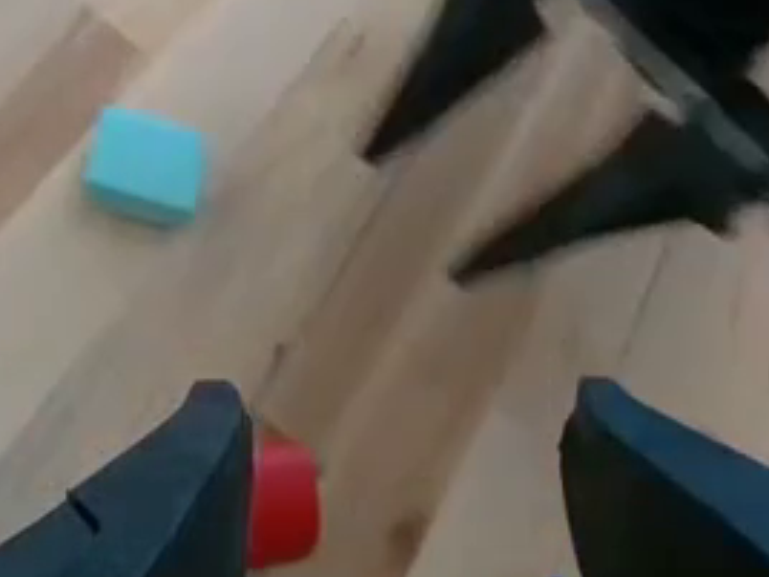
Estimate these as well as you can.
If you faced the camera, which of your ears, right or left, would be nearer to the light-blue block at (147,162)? Right
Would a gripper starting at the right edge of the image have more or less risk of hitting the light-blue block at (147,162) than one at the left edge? Less
